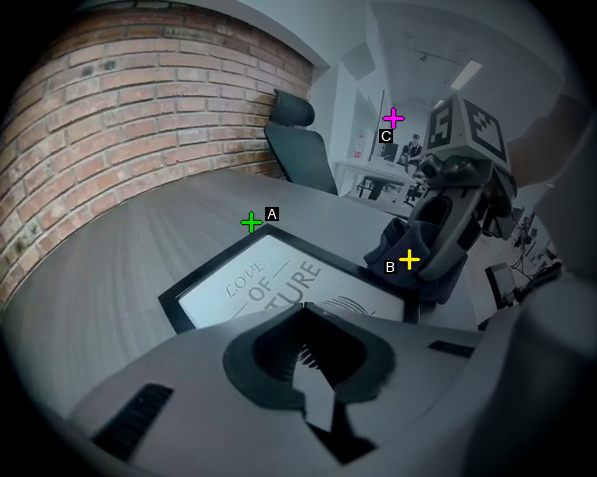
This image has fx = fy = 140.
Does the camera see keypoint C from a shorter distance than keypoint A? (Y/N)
N.
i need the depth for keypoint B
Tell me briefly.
Close to 103 millimetres.
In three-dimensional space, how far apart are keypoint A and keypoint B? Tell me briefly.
Just about 211 millimetres.
